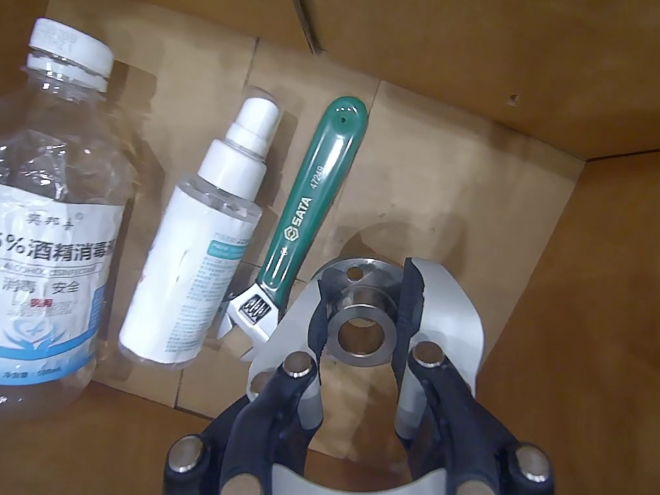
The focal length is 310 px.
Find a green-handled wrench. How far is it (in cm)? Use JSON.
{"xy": [313, 197], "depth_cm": 15.5}
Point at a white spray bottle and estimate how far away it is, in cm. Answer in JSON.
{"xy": [197, 256], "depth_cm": 13.6}
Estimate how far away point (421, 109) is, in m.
0.15
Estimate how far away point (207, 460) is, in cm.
6.7
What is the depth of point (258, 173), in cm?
14.1
